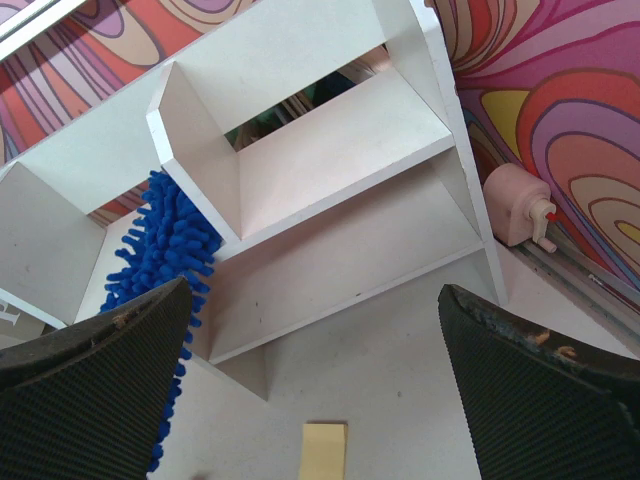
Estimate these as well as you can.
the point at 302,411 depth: 18.8 in
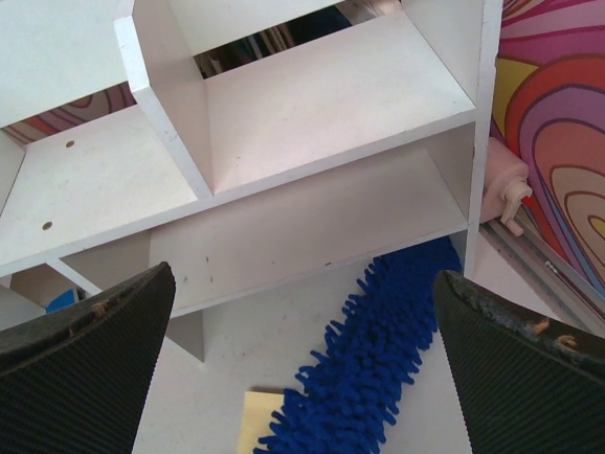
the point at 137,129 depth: 14.1 in
